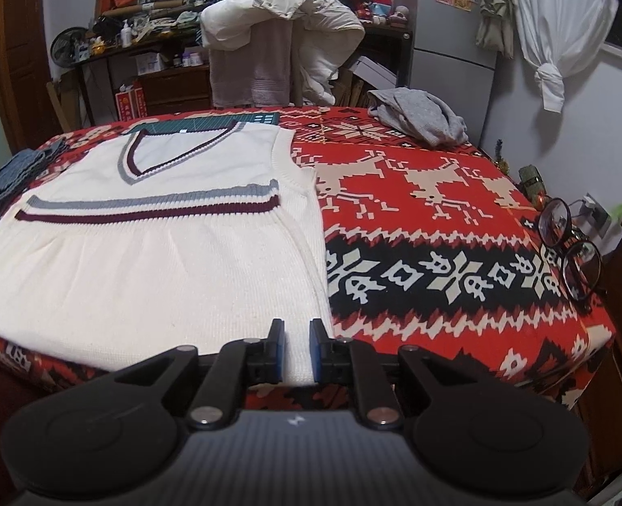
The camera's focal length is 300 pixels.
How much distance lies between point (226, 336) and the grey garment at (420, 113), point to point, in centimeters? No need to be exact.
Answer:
43 cm
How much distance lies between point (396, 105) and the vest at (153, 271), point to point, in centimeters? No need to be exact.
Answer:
44 cm
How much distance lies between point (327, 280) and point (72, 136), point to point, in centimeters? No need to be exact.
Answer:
73 cm
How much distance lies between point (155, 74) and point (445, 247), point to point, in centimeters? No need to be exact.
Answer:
196 cm
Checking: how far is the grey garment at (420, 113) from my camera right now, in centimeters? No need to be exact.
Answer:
42 cm
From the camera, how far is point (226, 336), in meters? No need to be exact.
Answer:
0.16 m
